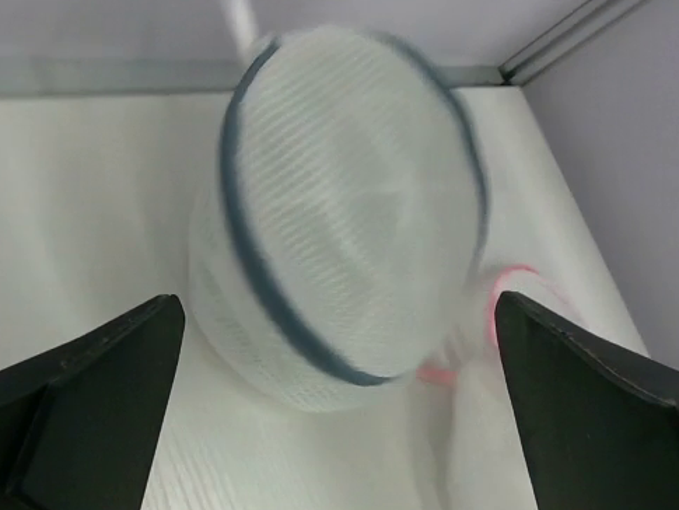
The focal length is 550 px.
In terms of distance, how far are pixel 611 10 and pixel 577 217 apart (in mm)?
213

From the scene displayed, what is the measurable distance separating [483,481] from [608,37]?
0.48 meters

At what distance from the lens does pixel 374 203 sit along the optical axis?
232mm

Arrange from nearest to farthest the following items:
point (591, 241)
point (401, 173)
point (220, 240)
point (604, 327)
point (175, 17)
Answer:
point (220, 240), point (401, 173), point (175, 17), point (604, 327), point (591, 241)

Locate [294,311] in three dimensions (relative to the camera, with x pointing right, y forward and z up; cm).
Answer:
(-1.7, 21.2, -2.2)

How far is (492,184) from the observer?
508mm

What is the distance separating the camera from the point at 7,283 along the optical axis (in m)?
0.25

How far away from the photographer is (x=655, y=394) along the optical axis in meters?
0.08

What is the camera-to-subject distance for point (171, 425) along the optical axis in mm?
274

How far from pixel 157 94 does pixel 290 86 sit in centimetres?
15.2

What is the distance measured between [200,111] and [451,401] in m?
0.26

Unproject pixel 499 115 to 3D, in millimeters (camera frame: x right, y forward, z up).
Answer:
(165, 561, 144)

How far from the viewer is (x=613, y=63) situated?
0.57 metres

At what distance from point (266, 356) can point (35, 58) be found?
0.22 meters

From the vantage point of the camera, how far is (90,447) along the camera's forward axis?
0.10m

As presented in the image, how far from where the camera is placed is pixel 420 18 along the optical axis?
1.453ft

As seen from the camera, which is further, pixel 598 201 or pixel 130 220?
pixel 598 201

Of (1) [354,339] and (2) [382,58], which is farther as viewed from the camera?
(2) [382,58]

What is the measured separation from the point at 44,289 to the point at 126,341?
0.18m

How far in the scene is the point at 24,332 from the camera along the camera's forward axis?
0.25 m

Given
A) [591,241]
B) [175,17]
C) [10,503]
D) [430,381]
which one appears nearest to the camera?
[10,503]

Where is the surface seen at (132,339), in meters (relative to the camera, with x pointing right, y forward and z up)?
(-0.044, 0.115, -0.018)
